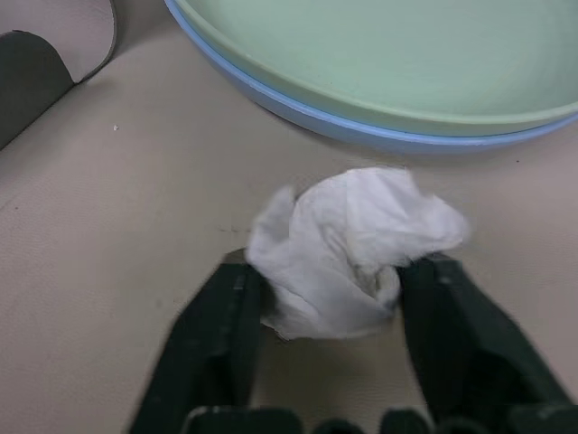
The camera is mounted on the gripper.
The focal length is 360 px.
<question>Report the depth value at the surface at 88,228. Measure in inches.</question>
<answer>Maybe 4.4 in.</answer>
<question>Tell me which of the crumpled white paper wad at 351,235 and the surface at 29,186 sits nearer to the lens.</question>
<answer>Going with the crumpled white paper wad at 351,235.</answer>
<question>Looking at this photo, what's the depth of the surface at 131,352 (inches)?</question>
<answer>Roughly 3.8 in from the viewpoint.</answer>
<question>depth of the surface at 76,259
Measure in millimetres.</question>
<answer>About 107 mm.</answer>
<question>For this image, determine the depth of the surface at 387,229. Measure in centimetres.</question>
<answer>Maybe 8.3 cm.</answer>
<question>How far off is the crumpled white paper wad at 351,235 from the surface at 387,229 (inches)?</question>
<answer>Estimated: 0.3 in.</answer>
